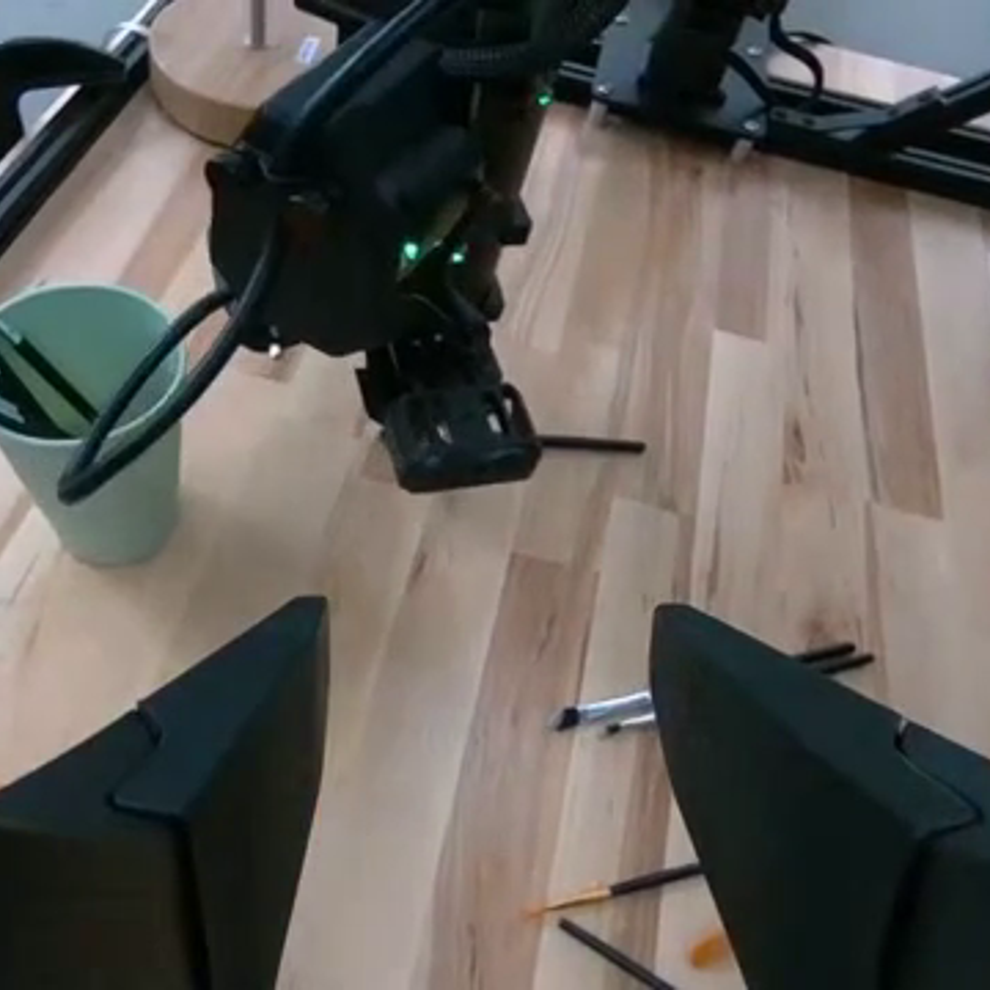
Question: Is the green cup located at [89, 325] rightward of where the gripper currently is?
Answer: No.

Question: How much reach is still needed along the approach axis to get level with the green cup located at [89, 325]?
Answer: Approximately 0.270 m.

